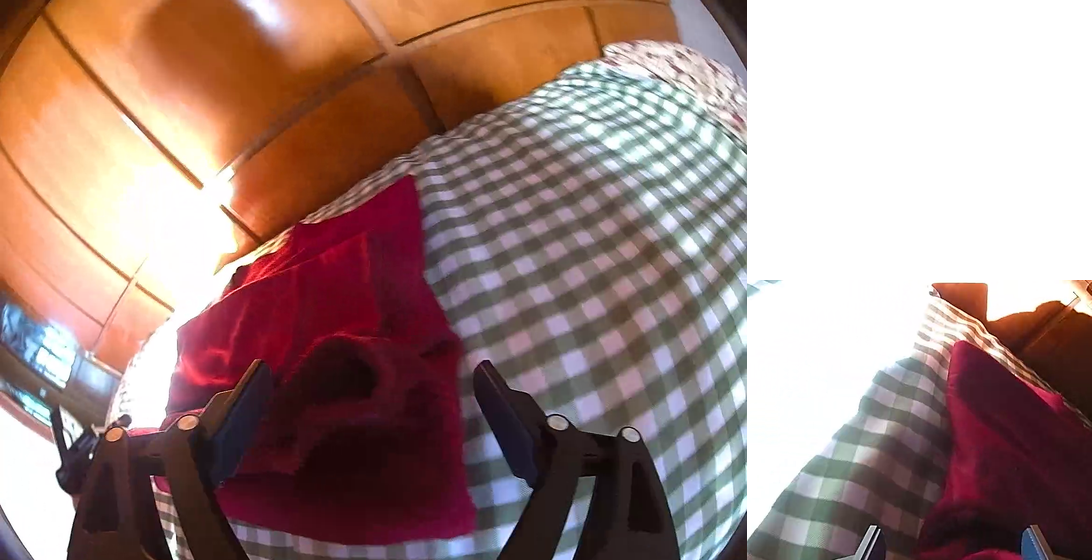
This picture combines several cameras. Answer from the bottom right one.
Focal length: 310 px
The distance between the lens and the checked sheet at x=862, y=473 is 0.201 m.
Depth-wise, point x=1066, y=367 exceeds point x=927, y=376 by 0.241 m.
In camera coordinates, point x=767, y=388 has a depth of 0.199 m.
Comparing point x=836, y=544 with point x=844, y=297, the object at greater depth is point x=844, y=297.
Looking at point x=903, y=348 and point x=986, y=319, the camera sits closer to point x=903, y=348.
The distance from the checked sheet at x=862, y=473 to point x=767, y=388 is 0.091 m.
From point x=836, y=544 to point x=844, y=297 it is 0.259 m.
